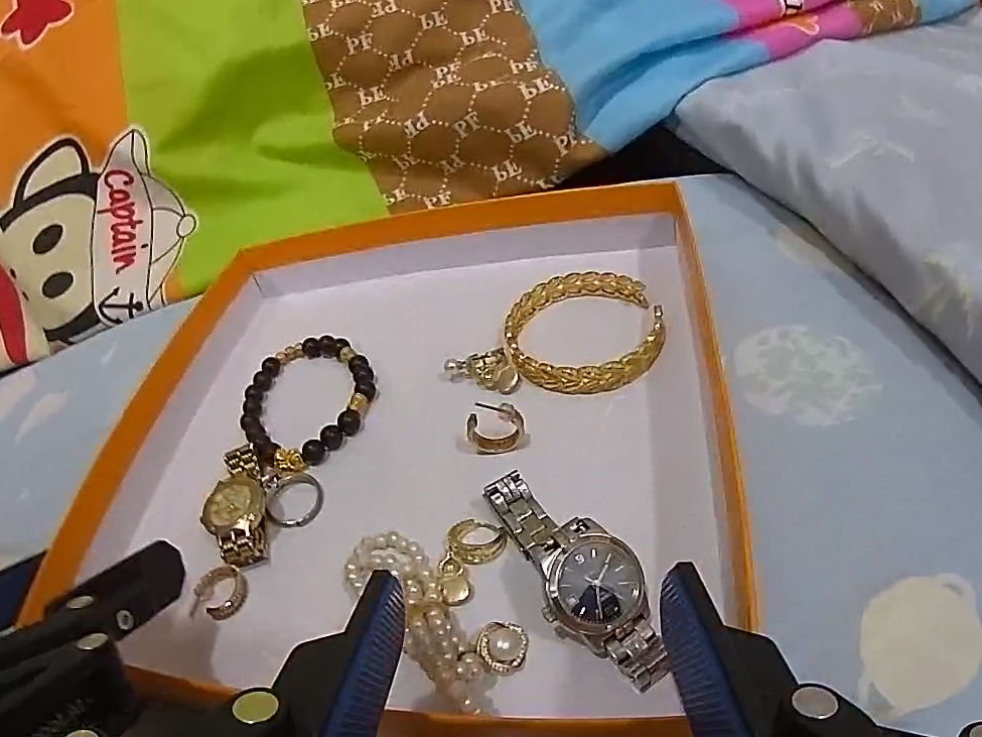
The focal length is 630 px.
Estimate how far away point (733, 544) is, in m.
0.146
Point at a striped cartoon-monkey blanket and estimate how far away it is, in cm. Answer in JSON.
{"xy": [175, 57], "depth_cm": 32.8}
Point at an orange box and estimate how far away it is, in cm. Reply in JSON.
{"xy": [731, 461], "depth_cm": 15.1}
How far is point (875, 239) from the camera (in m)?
0.200
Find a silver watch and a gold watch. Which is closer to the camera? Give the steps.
Silver watch: at (593, 572), depth ≈ 14.3 cm
Gold watch: at (236, 506), depth ≈ 18.2 cm
Compare the depths: 14.3 < 18.2
Closer: silver watch
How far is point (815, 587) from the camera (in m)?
0.141
